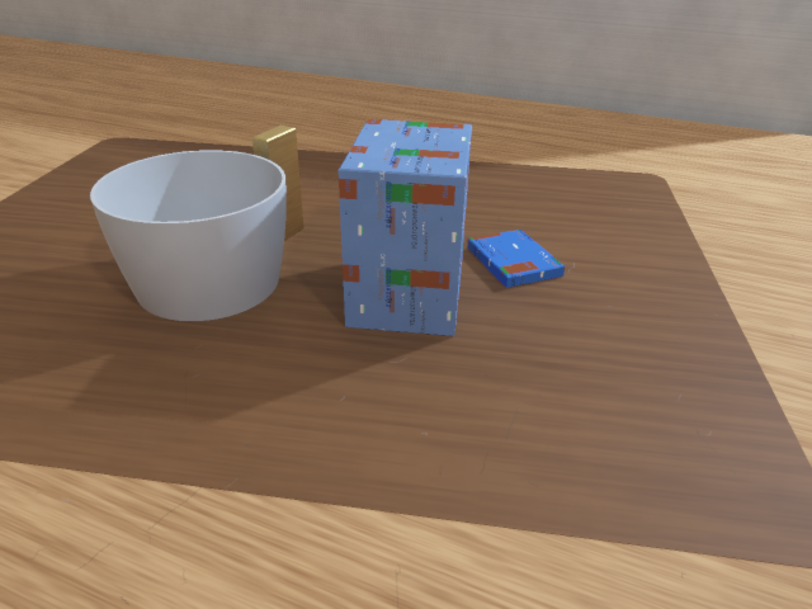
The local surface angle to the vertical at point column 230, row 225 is 2°.
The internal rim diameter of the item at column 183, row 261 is 0.108 m.
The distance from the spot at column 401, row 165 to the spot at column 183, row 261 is 0.132 m.
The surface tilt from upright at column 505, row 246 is 90°.
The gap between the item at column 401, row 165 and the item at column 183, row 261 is 0.044 m.
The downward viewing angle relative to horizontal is 33°.
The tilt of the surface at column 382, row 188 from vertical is 0°.
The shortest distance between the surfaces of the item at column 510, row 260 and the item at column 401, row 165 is 0.014 m.
